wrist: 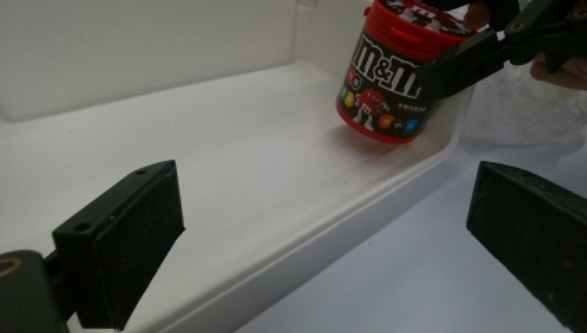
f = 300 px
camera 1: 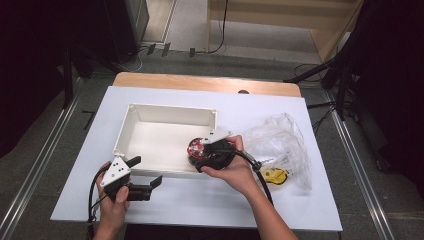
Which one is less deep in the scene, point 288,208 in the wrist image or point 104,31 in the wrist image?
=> That's point 288,208 in the wrist image.
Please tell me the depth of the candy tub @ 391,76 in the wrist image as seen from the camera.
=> That's 6.9 inches.
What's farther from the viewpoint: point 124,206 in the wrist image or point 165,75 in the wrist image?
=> That would be point 165,75 in the wrist image.
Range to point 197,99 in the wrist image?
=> Roughly 10.1 inches.
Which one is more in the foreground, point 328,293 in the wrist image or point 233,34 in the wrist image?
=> point 328,293 in the wrist image
